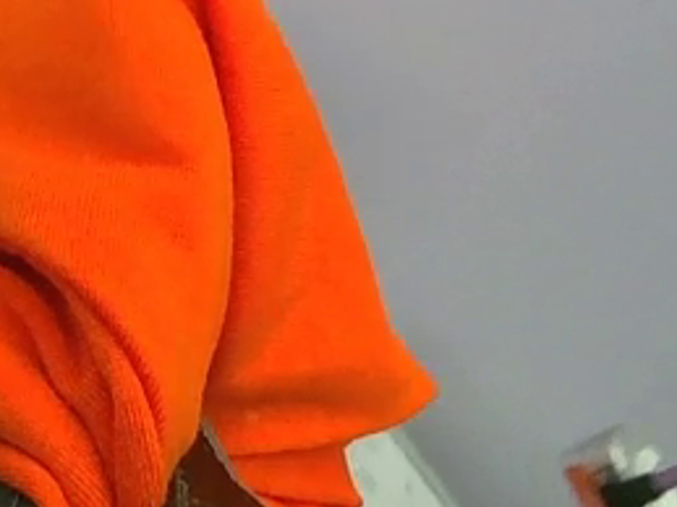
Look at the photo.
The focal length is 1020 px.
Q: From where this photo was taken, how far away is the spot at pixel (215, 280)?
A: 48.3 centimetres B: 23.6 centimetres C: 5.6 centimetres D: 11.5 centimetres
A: D: 11.5 centimetres
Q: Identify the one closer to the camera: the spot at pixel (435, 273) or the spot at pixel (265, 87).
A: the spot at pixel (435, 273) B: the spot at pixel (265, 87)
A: B: the spot at pixel (265, 87)
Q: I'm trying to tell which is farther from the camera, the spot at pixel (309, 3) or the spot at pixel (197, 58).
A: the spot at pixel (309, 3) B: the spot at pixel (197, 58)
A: A: the spot at pixel (309, 3)
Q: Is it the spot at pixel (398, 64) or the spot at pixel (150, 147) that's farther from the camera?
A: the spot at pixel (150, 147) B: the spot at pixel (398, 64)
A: B: the spot at pixel (398, 64)
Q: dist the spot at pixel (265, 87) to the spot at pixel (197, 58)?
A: 1.3 centimetres
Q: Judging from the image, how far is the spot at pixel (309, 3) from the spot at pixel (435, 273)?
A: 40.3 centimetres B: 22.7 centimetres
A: B: 22.7 centimetres
